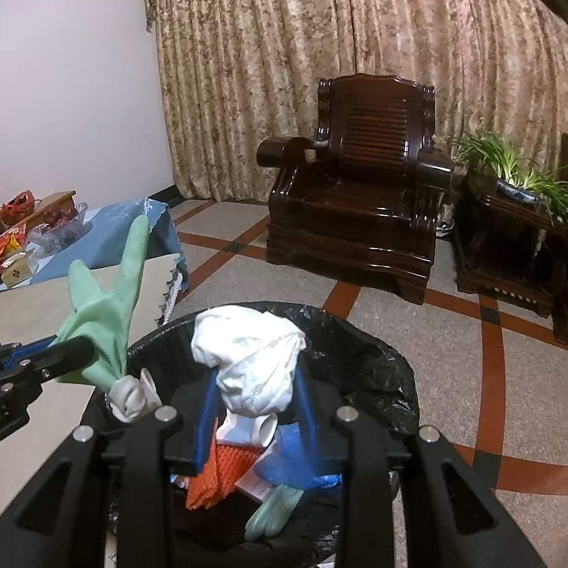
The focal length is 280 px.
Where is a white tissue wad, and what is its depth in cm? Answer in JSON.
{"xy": [254, 348], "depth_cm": 9.9}
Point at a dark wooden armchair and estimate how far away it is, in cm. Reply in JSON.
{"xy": [354, 200], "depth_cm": 112.6}
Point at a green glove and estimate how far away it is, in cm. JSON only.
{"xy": [101, 315], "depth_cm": 15.3}
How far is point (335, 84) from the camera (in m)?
1.238
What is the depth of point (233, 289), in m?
1.306
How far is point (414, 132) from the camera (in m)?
1.127
